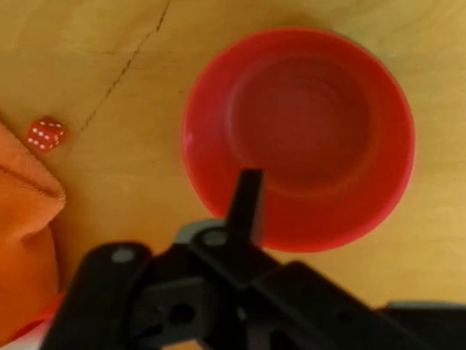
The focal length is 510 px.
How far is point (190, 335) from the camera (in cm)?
11.6
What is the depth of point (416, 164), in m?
0.311
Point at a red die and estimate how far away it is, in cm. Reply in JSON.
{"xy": [46, 133], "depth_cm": 31.2}
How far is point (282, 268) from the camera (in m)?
0.097
